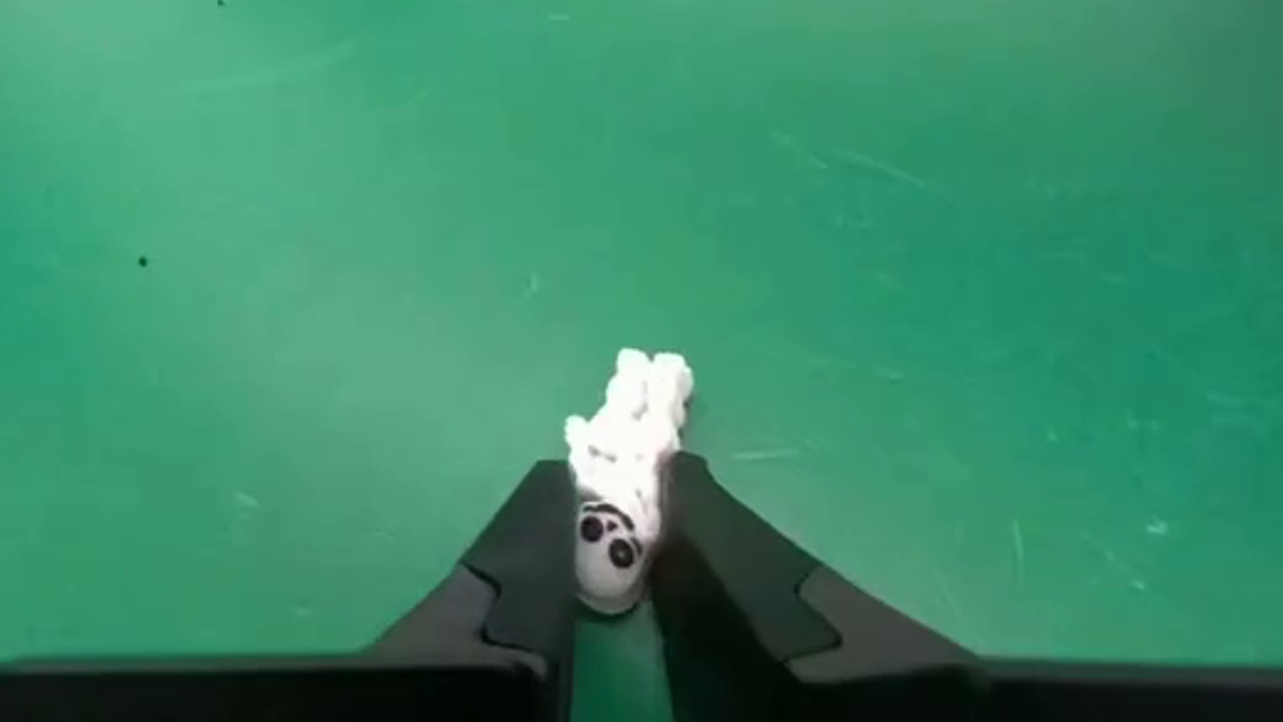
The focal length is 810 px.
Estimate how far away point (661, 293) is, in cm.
13.5
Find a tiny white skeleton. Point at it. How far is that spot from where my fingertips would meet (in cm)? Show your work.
Where the fingertips would meet: pixel (615, 497), depth ≈ 10.9 cm
Tiny white skeleton: pixel (624, 441), depth ≈ 12.0 cm
Ahead = object depth − fingertip depth = 12.0 − 10.9 = 1.1 cm
Right of the fingertips ≈ 0.2 cm
Down from the fingertips ≈ -0.6 cm
Distance = √(ahead² + right² + down²) = √(1.1² + 0.2² + (-0.6)²) = 1.3 cm
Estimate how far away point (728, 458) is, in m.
0.12
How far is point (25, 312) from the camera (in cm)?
15.6
